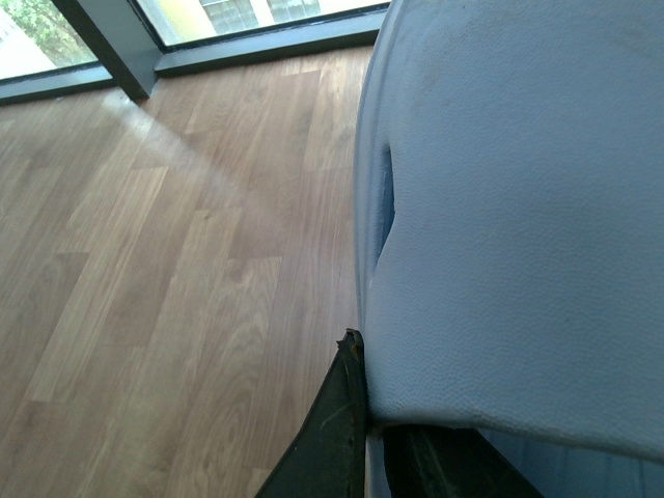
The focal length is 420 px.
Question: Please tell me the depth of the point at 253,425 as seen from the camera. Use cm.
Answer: Approximately 55.0 cm

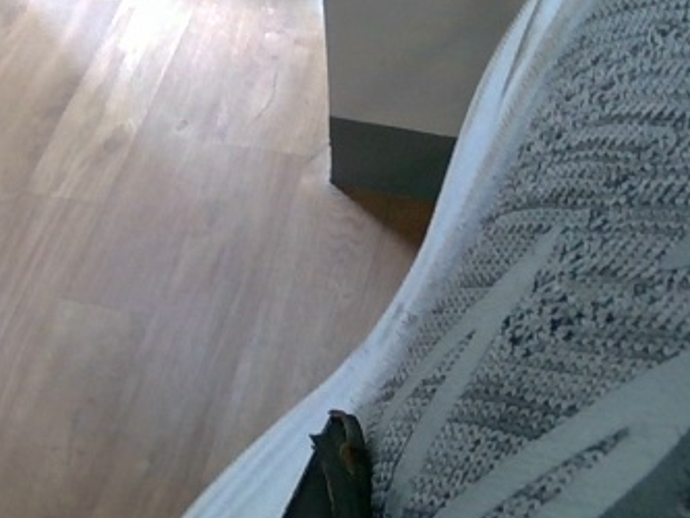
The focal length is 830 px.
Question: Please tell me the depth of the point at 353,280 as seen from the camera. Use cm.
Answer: Approximately 86.0 cm

